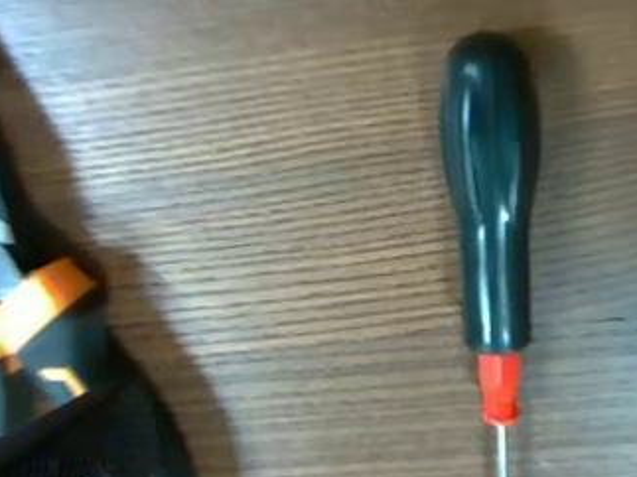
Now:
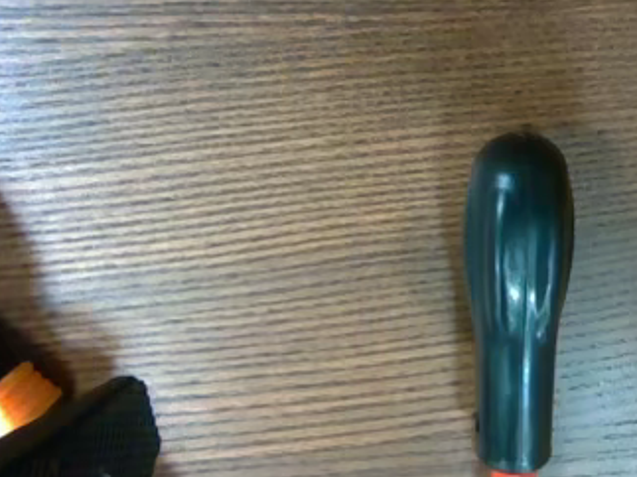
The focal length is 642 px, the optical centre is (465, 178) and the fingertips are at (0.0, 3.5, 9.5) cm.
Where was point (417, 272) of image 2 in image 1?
[403, 173]
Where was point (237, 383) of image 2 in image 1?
[249, 279]
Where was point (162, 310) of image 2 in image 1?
[180, 211]
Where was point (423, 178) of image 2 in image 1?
[405, 84]
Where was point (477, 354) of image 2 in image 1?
[459, 250]
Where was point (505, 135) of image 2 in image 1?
[473, 35]
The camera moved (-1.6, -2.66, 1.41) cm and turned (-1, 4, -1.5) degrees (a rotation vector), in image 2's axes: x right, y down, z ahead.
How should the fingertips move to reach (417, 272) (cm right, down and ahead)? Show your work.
Same point in image 1: (403, 173)
Lens distortion: small
Corrected for the turn = (403, 173) rotated by (1, -4, 1.5) degrees = (358, 159)
Shift in y = 159 − 272 = -113 px
Pixels from centre = 159 − 178 = -19 px
Depth = (focal length × move down − pixels from centre × move ahead) / shift = (642 × (-2.66) − (-19) × 1.41) / (-113) = (-1707.72 − (-26.79)) / (-113) = -1680.93 / (-113) = 14.9 cm
Right of the camera = (x − centre x) × depth / focal length = (417 − 465) × 14.9 / 642 = -1.1 cm
Down from the camera = (y − centre y) × depth / focal length = (272 − 178) × 14.9 / 642 = 2.2 cm
Offset = (right, down, depth) − fingertips = (-1.1, 2.2, 14.9) − (0.0, 3.5, 9.5) = (-1.1, -1.3, 5.4) cm
Between the fingers? no
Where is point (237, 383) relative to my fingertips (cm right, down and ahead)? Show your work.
Same point in image 1: (249, 279)
Lens distortion: small
Corrected for the turn = (249, 279) rotated by (1, -4, 1.5) degrees = (196, 264)
Shift in y = 264 − 383 = -119 px
Pixels from centre = 264 − 178 = 86 px
Depth = (focal length × move down − pixels from centre × move ahead) / shift = (642 × (-2.66) − 86 × 1.41) / (-119) = (-1707.72 − 121.26) / (-119) = -1828.98 / (-119) = 15.4 cm
Right of the camera = (x − centre x) × depth / focal length = (237 − 465) × 15.4 / 642 = -5.5 cm
Down from the camera = (y − centre y) × depth / focal length = (383 − 178) × 15.4 / 642 = 4.9 cm
Offset = (right, down, depth) − fingertips = (-5.5, 4.9, 15.4) − (0.0, 3.5, 9.5) = (-5.5, 1.4, 5.9) cm
Between the fingers? no
